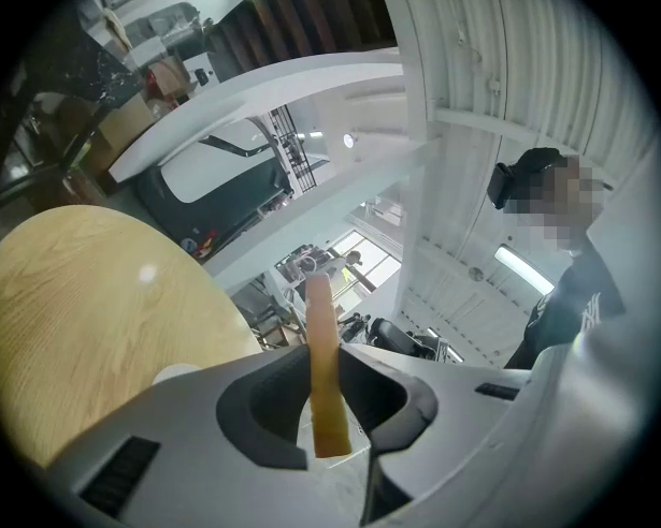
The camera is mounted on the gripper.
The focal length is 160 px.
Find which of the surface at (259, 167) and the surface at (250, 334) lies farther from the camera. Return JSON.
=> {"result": "surface at (259, 167)"}
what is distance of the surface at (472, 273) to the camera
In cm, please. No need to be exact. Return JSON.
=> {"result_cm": 152}
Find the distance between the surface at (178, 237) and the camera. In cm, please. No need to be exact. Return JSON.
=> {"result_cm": 86}
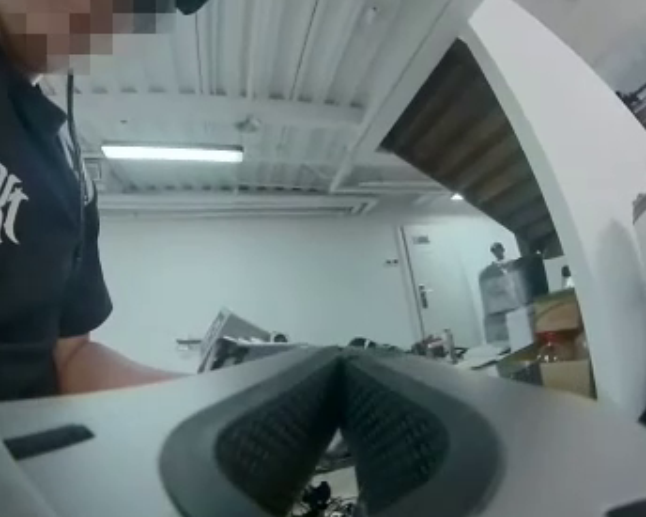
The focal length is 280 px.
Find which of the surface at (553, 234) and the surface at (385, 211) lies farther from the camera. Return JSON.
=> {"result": "surface at (385, 211)"}
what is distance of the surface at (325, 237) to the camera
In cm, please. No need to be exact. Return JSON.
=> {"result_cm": 360}
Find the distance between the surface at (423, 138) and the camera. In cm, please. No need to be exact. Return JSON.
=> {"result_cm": 231}
